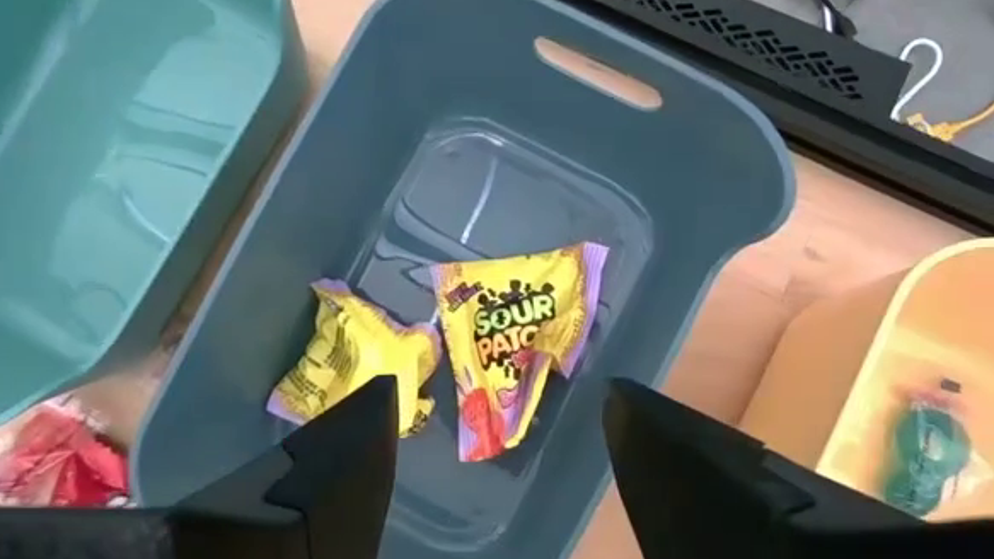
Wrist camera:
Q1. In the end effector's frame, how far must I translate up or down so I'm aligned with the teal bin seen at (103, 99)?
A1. 5.4 cm up

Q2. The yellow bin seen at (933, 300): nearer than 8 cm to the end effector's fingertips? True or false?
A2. false

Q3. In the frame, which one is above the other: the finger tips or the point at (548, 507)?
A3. the finger tips

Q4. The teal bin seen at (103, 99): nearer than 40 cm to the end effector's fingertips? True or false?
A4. true

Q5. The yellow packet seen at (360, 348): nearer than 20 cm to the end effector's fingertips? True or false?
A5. true

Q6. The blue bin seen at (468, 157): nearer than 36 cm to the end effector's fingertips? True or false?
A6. true

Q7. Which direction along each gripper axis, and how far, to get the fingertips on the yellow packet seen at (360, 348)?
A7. 4.6 cm to the left, then 3.6 cm down, then 9.6 cm forward

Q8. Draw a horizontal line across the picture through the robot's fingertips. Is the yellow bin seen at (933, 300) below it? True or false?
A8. false

